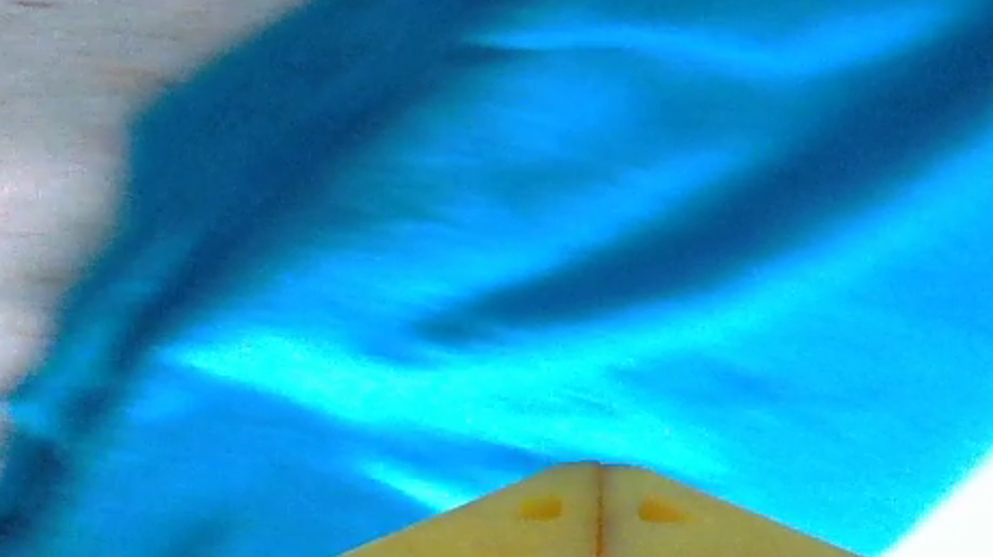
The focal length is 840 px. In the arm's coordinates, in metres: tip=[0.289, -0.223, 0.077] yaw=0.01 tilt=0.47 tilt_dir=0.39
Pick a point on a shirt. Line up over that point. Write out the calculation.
Shirt: pixel (717, 117)
Going straight down, the gripper lands at: (489, 359)
Error right in the image ≈ 0.043 m
Error up in the image ≈ 0.032 m
Image right, in the arm's axes = (cos(yaw), sin(yaw)) = (cos(0.01), sin(0.01)) = (1.000, 0.010)
Image up, in the arm's axes = (-sin(yaw), cos(yaw)) = (-0.010, 1.000)
Move = error right * image right + error up * image up = 0.043 * (1.000, 0.010) + 0.032 * (-0.010, 1.000) = (0.043, 0.032) m
Goal = tip + move = (0.289, -0.223) + (0.043, 0.032) = (0.332, -0.191) m
Length of the move = sqrt(0.043^2 + 0.032^2) = 0.054 m
Lined up before moving (within 0.02 m)? 0.054 >= 0.02, so no
